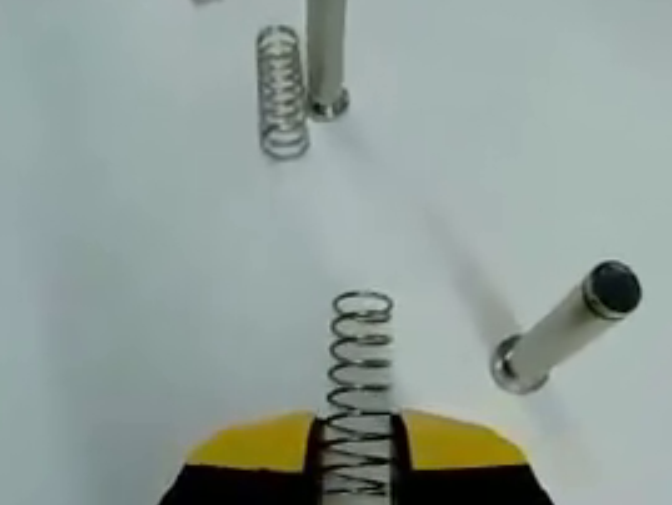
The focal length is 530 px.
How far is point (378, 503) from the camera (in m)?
0.116
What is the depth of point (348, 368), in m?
0.136
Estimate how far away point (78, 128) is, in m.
0.180
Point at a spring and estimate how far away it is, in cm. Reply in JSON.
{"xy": [358, 346], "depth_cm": 14.0}
